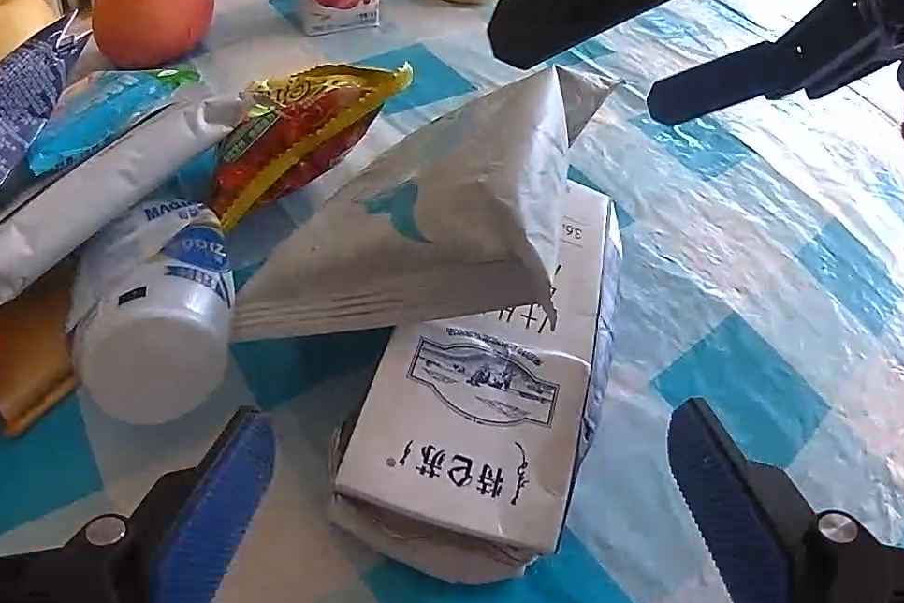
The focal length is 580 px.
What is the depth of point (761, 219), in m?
0.268
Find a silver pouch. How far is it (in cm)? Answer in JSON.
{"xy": [441, 218], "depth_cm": 13.0}
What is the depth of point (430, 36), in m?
0.352
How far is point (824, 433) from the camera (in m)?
0.186
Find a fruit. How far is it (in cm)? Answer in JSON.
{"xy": [153, 1], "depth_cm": 26.9}
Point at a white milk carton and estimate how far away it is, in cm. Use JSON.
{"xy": [478, 443], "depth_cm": 13.7}
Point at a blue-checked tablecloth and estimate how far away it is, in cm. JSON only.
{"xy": [806, 246], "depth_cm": 25.9}
